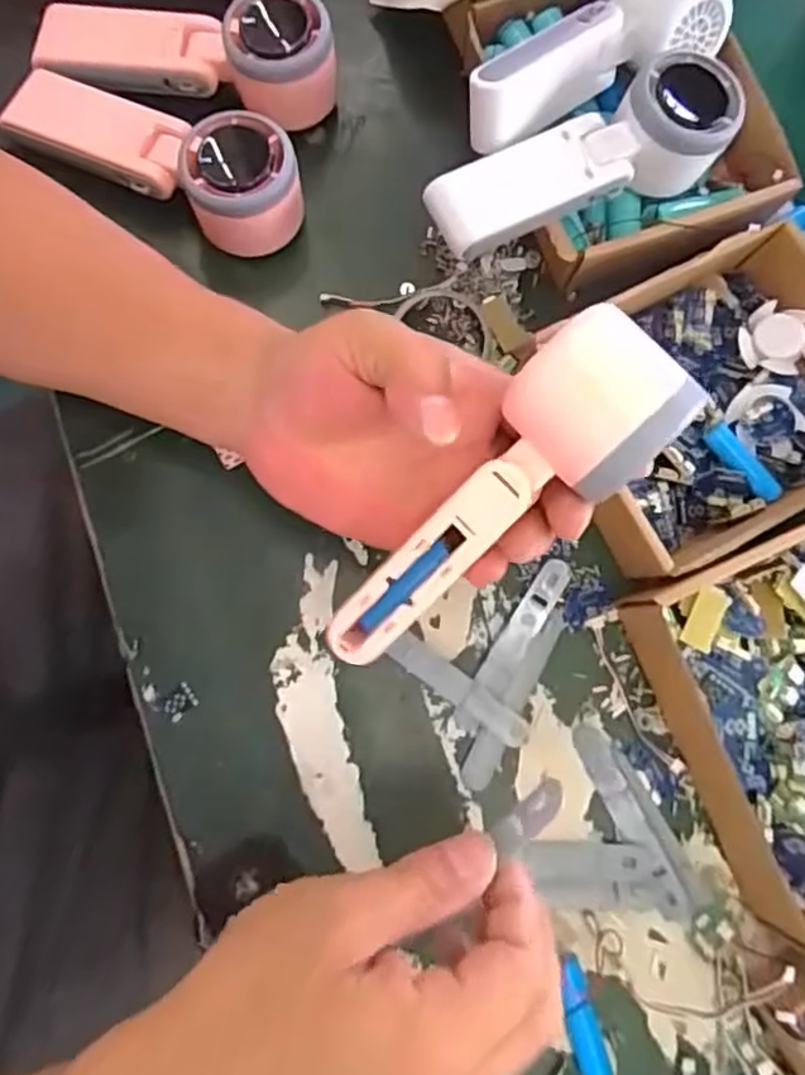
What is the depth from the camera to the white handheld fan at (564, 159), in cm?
39.9
